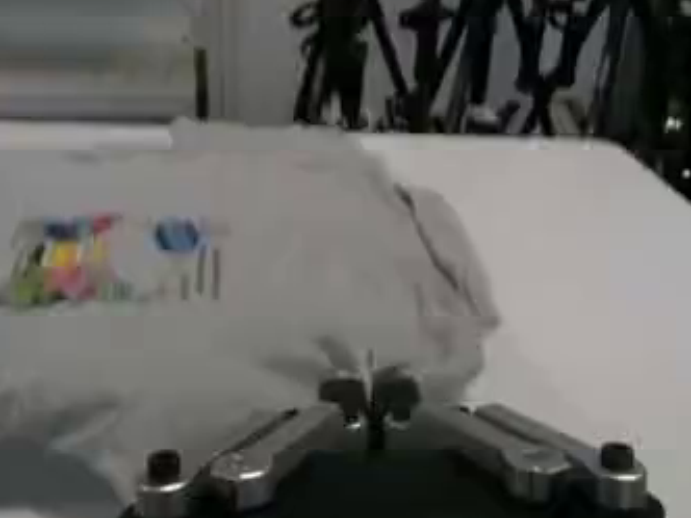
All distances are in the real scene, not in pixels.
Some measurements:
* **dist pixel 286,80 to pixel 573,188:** 1.0 m
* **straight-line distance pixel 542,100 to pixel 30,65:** 1.1 m
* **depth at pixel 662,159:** 1.3 m
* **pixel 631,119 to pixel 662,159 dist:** 0.1 m
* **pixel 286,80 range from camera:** 1.6 m
